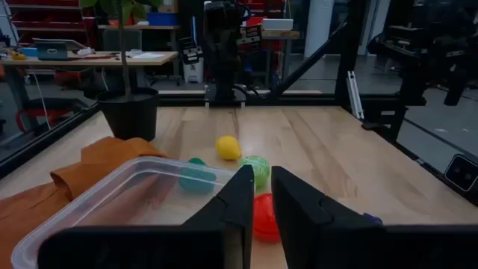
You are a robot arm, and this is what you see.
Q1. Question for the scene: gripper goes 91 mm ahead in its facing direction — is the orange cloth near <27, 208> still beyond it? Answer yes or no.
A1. yes

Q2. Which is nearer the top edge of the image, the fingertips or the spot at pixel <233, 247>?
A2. the fingertips

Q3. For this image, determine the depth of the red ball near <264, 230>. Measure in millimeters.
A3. approx. 268 mm

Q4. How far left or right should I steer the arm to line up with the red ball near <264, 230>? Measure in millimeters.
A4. right: 16 mm

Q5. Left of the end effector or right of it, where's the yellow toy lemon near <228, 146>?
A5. left

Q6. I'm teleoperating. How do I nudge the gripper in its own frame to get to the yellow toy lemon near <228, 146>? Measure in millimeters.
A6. left: 34 mm, down: 109 mm and forward: 305 mm

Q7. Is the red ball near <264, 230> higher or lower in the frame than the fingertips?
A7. lower

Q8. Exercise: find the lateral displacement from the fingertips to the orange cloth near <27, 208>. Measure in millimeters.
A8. left: 287 mm

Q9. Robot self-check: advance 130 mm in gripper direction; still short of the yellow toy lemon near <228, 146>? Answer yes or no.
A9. yes

